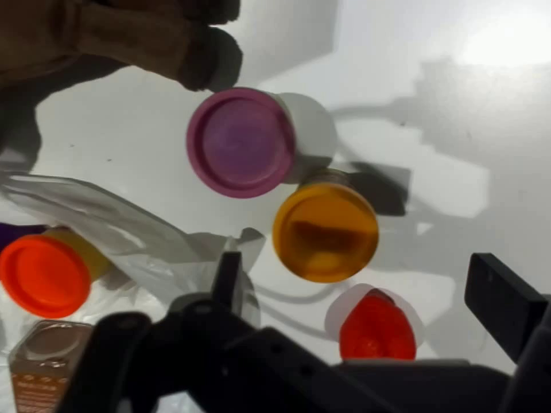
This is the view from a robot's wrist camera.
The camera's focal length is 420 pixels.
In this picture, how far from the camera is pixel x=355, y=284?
27 cm
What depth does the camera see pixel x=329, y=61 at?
23 cm
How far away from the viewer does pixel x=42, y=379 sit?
28 cm
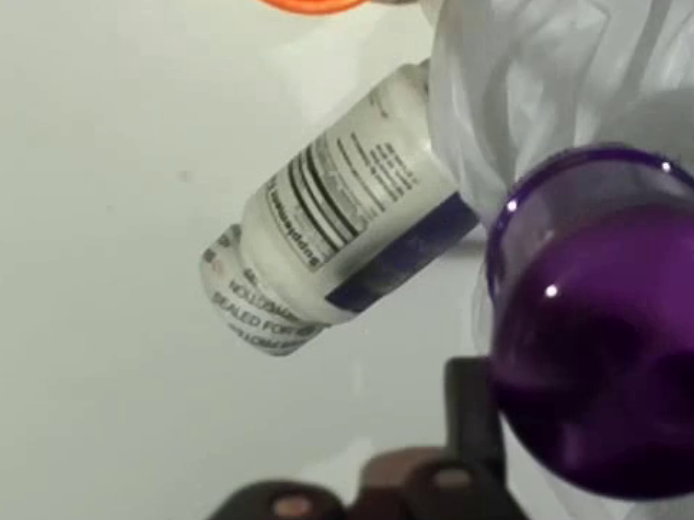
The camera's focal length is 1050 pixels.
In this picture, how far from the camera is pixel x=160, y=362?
36 cm
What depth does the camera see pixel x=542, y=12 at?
27 cm
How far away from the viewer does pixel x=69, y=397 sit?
37 cm
